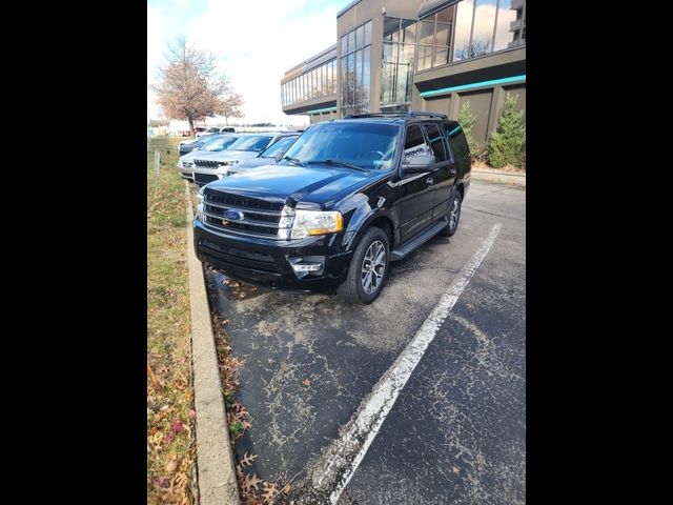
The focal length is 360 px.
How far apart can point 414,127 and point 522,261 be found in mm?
2517

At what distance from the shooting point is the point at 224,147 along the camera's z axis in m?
13.0

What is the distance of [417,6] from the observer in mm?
21328

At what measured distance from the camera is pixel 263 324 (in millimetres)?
3549

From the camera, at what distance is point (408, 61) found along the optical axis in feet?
73.0

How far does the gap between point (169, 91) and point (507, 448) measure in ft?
132

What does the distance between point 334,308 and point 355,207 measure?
112cm

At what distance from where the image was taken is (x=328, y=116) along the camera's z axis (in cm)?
3447

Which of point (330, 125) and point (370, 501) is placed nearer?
point (370, 501)

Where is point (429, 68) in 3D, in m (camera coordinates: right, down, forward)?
(5.06, -9.98, 19.77)

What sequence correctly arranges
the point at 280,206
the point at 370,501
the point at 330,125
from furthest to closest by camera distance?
the point at 330,125 → the point at 280,206 → the point at 370,501

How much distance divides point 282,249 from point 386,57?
23.0 m

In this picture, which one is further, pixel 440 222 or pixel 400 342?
pixel 440 222

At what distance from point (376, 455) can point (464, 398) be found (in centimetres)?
83

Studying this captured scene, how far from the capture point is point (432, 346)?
10.5 feet

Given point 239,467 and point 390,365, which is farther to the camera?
point 390,365

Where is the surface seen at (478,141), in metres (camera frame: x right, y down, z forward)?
(6.88, -5.36, 17.55)

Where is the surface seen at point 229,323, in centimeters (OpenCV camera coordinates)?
(-105, 70, 358)

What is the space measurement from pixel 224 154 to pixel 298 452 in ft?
32.7

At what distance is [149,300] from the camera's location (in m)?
3.85

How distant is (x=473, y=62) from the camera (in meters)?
16.6

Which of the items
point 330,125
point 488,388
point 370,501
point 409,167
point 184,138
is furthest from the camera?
point 184,138

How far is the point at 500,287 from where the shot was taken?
445 cm
